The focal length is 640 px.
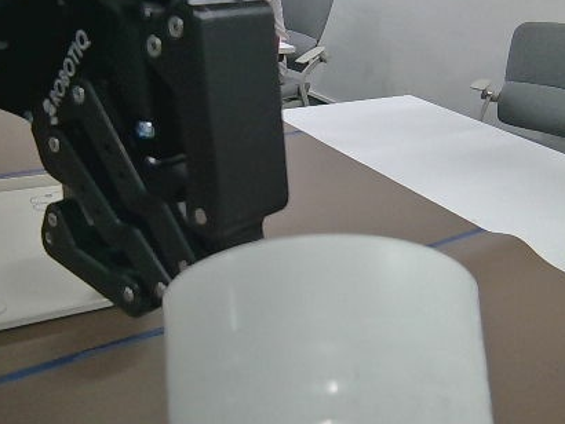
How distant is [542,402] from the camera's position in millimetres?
554

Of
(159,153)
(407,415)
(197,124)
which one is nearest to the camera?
(407,415)

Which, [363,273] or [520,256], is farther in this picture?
[520,256]

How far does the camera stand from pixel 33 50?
0.218 m

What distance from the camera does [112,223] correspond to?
223 mm

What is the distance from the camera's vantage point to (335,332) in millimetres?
138

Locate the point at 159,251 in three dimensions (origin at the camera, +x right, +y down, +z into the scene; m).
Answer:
(-0.042, 0.013, 0.218)

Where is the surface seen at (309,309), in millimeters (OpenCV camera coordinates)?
(6, 21, 140)

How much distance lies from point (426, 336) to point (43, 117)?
0.537 ft

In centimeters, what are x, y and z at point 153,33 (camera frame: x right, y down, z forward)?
(-3.8, -5.3, 18.5)

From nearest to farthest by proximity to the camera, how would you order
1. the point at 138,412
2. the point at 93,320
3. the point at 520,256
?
1. the point at 138,412
2. the point at 93,320
3. the point at 520,256

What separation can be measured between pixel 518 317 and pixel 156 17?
22.92 inches

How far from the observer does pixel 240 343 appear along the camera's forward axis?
142 mm

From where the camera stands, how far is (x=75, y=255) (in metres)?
0.243

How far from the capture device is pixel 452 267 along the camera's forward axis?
0.515 ft

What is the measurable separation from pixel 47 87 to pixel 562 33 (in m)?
2.606

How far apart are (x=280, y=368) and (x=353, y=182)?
0.819 meters

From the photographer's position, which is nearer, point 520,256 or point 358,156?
point 520,256

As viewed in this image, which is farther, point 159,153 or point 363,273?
point 159,153

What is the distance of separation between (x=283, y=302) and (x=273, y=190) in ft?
0.199

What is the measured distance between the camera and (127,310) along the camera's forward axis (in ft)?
0.754

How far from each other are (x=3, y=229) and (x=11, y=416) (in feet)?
0.984

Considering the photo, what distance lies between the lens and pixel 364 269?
0.470 ft
